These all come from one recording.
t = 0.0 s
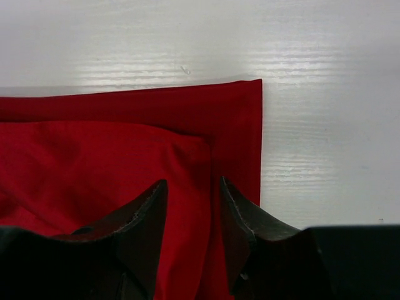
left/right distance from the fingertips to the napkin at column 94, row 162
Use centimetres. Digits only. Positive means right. -7.3
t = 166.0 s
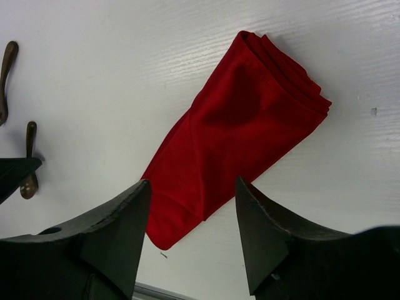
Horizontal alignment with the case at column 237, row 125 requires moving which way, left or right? right
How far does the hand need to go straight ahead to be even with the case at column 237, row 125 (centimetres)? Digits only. 5.7
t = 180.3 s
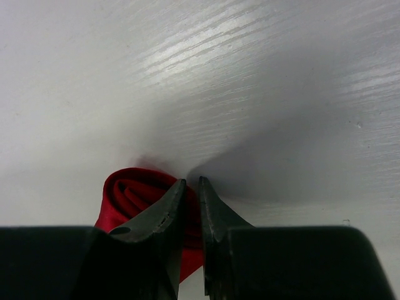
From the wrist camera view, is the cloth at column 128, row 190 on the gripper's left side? Yes.
